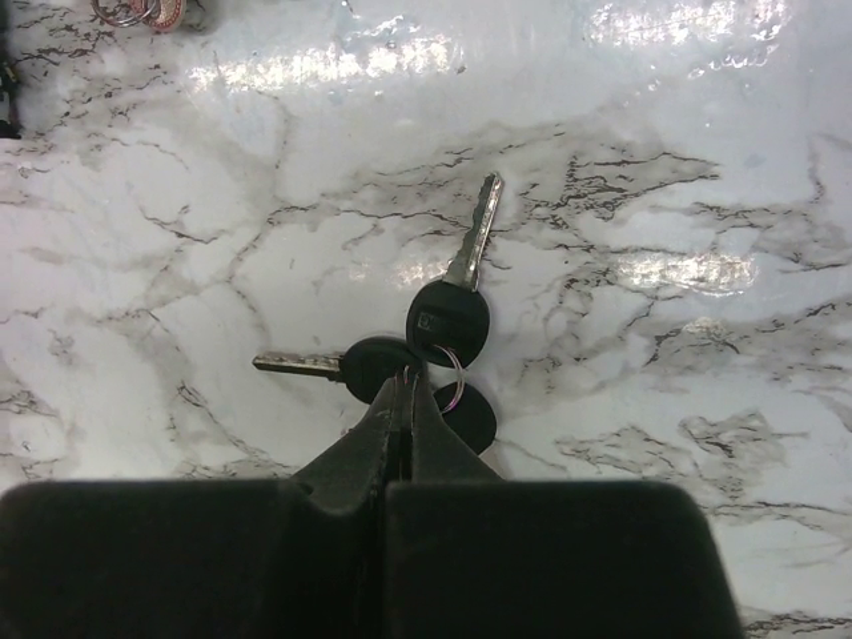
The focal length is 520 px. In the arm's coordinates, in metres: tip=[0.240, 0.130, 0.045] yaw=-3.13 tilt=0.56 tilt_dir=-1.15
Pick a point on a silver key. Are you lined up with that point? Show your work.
Silver key: pixel (462, 273)
Going straight down, the gripper lands at: (430, 354)
Offset right in the picture: about 0.009 m
Offset up in the picture: about 0.026 m
Picture right, in the arm's axes = (cos(yaw), sin(yaw)) = (cos(-3.13), sin(-3.13)) = (-1.000, -0.012)
Picture up, in the arm's axes = (-sin(yaw), cos(yaw)) = (0.012, -1.000)
Move = offset right * picture right + offset up * picture up = 0.009 * (-1.000, -0.012) + 0.026 * (0.012, -1.000) = (-0.009, -0.026) m
Target = tip + move = (0.240, 0.130) + (-0.009, -0.026) = (0.231, 0.104) m
Length of the move = sqrt((-0.009)^2 + (-0.026)^2) = 0.028 m
Lined up (within 0.02 m)? 0.028 >= 0.02, so no
